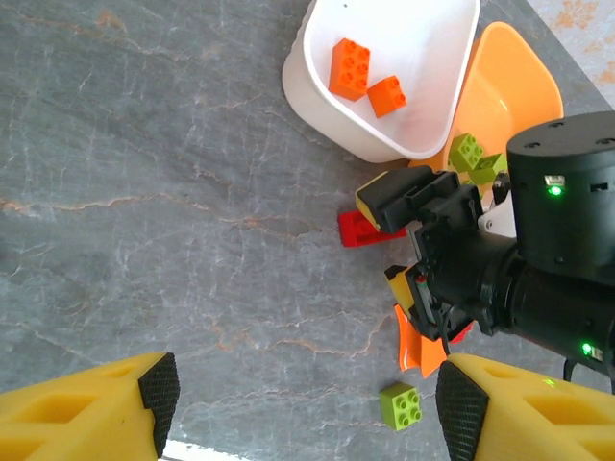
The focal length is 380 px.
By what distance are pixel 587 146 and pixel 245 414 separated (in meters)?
0.283

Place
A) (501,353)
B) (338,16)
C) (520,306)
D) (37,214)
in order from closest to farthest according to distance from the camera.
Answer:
(520,306) → (37,214) → (338,16) → (501,353)

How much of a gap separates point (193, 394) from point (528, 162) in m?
0.263

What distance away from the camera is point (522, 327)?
0.679ft

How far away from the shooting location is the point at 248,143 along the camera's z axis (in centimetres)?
32.0

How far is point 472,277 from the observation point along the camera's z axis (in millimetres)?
231

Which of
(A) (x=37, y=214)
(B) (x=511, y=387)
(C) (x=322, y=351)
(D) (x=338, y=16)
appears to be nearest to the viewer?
(B) (x=511, y=387)

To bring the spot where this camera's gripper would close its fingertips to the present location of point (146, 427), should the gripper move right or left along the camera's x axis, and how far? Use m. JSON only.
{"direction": "left", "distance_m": 0.033}

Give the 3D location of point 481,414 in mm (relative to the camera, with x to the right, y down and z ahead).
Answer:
(35, 36, 73)

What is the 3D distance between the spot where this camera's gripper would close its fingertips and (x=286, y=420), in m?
0.255

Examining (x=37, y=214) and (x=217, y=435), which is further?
(x=217, y=435)

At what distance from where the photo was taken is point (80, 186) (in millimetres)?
256

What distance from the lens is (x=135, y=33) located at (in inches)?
11.09

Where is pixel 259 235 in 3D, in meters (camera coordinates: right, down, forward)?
(-0.036, 0.004, 0.318)

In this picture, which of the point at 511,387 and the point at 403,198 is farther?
the point at 403,198

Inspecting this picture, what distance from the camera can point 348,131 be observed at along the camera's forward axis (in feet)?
1.050

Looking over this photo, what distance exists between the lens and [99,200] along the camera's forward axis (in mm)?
261

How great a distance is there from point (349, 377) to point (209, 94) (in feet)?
0.913

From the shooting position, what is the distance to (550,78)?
0.449 meters

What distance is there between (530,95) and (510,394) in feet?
1.695

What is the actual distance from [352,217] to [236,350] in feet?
0.489

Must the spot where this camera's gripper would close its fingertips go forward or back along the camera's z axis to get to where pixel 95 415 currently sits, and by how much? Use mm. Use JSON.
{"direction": "back", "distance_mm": 33}

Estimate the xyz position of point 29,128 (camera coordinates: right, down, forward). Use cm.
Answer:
(-17.8, -6.7, 24.4)

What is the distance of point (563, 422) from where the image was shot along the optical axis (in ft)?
0.228

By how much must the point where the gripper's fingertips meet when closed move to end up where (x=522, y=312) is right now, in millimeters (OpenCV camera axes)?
(118, 9, 110)

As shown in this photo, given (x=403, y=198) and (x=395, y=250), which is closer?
(x=403, y=198)

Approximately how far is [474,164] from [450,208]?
0.703 feet
